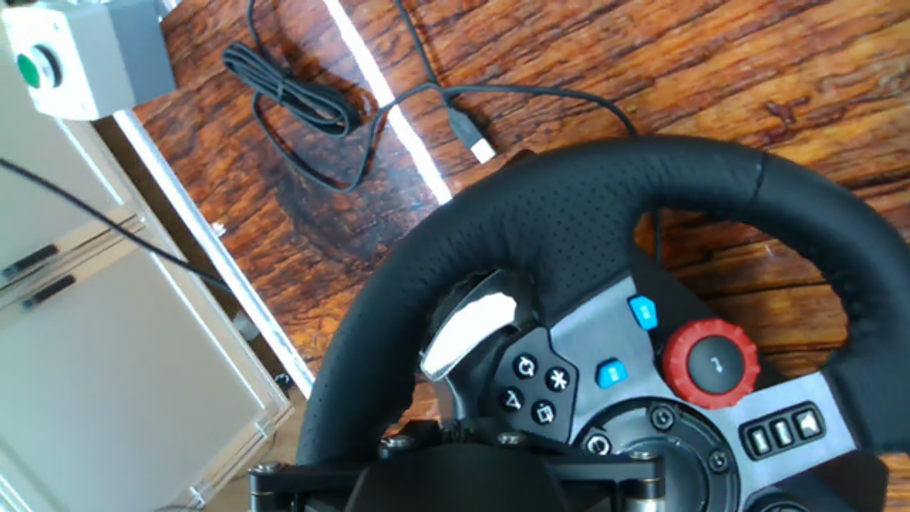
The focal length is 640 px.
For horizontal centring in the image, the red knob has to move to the left.
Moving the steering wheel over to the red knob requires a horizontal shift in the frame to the right.
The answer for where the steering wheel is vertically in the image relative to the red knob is up.
